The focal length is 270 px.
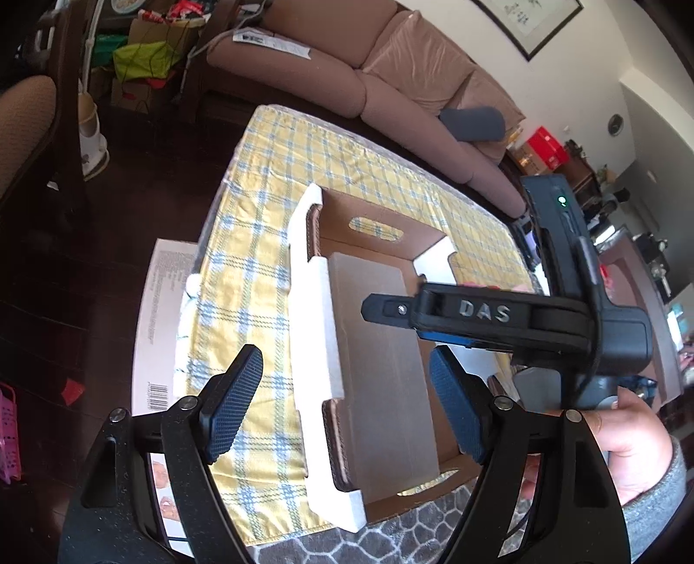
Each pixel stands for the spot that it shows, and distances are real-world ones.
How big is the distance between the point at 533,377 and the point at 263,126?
1.367ft

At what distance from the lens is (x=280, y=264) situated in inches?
9.11

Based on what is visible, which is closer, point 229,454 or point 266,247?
point 229,454

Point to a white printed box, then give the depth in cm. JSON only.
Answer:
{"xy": [156, 326], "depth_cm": 24.8}

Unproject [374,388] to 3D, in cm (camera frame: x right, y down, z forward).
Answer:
(1.9, 7.2, 16.4)

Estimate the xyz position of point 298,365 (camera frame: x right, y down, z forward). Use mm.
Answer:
(-32, 59, 176)

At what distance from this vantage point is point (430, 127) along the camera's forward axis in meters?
0.98

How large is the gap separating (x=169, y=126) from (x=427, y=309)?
1.16 metres

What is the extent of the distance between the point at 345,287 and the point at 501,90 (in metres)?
1.94

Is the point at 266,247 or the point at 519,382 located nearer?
the point at 519,382

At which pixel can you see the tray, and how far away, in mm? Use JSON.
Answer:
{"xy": [316, 329], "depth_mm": 153}

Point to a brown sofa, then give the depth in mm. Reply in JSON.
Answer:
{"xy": [390, 65], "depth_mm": 1022}

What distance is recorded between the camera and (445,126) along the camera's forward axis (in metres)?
1.24

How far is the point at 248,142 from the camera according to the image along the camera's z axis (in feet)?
0.97

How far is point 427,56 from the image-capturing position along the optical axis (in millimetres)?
1003

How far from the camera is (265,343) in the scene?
18.9cm

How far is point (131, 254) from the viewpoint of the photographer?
510 mm

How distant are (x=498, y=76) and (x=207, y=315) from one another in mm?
2189

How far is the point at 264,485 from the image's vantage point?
131mm

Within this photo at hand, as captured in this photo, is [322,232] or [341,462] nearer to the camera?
[341,462]
